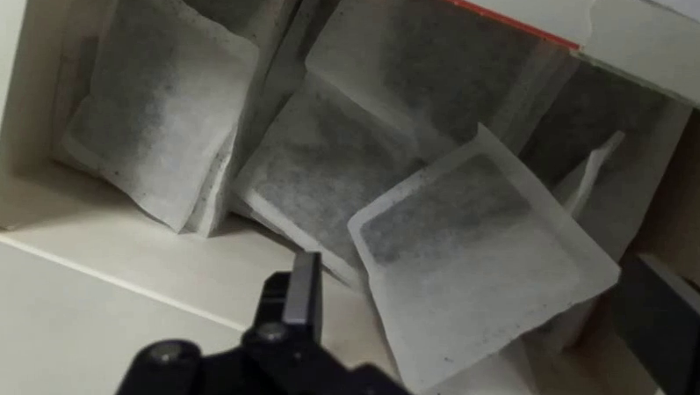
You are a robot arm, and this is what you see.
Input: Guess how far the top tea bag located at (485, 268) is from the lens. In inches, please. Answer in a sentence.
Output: The depth is 7.8 inches.
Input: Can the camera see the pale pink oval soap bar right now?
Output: no
